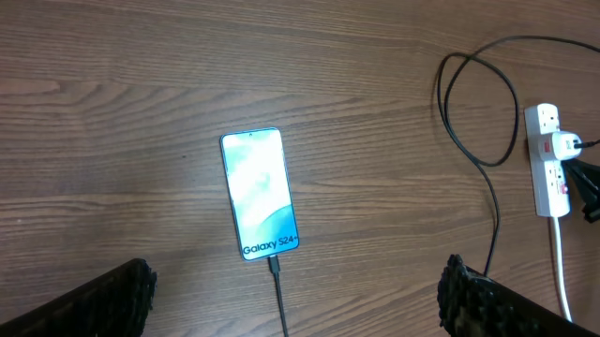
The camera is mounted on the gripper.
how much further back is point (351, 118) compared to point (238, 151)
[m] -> 0.067
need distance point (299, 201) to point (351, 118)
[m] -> 0.143
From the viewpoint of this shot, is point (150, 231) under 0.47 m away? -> yep
